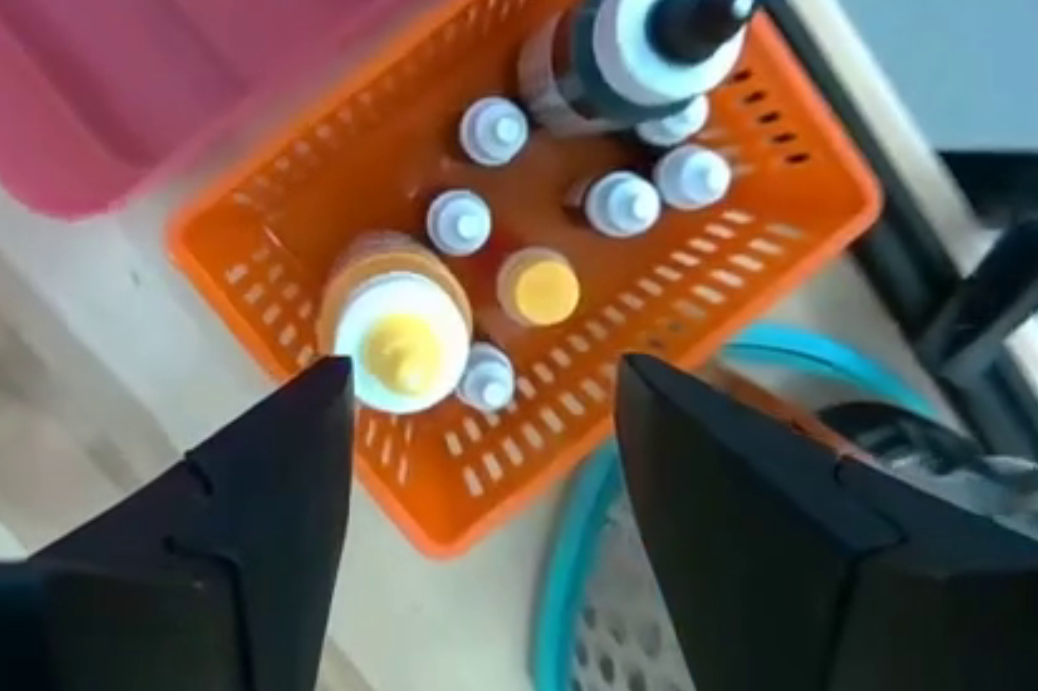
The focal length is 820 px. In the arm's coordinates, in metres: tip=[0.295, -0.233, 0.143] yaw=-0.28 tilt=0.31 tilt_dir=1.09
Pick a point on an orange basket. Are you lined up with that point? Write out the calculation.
Orange basket: at (770, 227)
Spot straight below the gripper: (463, 342)
Offset right in the picture ≈ 0.096 m
Offset up in the picture ≈ 0.022 m
Picture right, in the arm's axes = (cos(yaw), sin(yaw)) = (cos(-0.28), sin(-0.28)) = (0.961, -0.276)
Picture up, in the arm's axes = (-sin(yaw), cos(yaw)) = (0.276, 0.961)
Move = offset right · picture right + offset up · picture up = 0.096 · (0.961, -0.276) + 0.022 · (0.276, 0.961) = (0.098, -0.005) m
Goal = tip + move = (0.295, -0.233) + (0.098, -0.005) = (0.393, -0.238) m
Length of the move = √(0.098² + (-0.005)²) = 0.098 m
Lined up (within 0.02 m)? 0.098 ≥ 0.02, so no
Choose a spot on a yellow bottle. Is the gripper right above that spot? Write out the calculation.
Yellow bottle: at (400, 325)
Spot straight below the gripper: (463, 342)
Offset right in the picture ≈ -0.013 m
Offset up in the picture ≈ 0.004 m
Picture right, in the arm's axes = (cos(yaw), sin(yaw)) = (cos(-0.28), sin(-0.28)) = (0.961, -0.276)
Picture up, in the arm's axes = (-sin(yaw), cos(yaw)) = (0.276, 0.961)
Move = offset right · picture right + offset up · picture up = -0.013 · (0.961, -0.276) + 0.004 · (0.276, 0.961) = (-0.011, 0.007) m
Goal = tip + move = (0.295, -0.233) + (-0.011, 0.007) = (0.284, -0.226) m
Length of the move = √((-0.011)² + 0.007²) = 0.013 m
Lined up (within 0.02 m)? 0.013 < 0.02, so yes
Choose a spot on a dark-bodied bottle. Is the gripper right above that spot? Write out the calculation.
Dark-bodied bottle: at (619, 41)
Spot straight below the gripper: (463, 342)
Offset right in the picture ≈ 0.032 m
Offset up in the picture ≈ 0.060 m
Picture right, in the arm's axes = (cos(yaw), sin(yaw)) = (cos(-0.28), sin(-0.28)) = (0.961, -0.276)
Picture up, in the arm's axes = (-sin(yaw), cos(yaw)) = (0.276, 0.961)
Move = offset right · picture right + offset up · picture up = 0.032 · (0.961, -0.276) + 0.060 · (0.276, 0.961) = (0.047, 0.049) m
Goal = tip + move = (0.295, -0.233) + (0.047, 0.049) = (0.342, -0.184) m
Length of the move = √(0.047² + 0.049²) = 0.068 m
Lined up (within 0.02 m)? 0.068 ≥ 0.02, so no
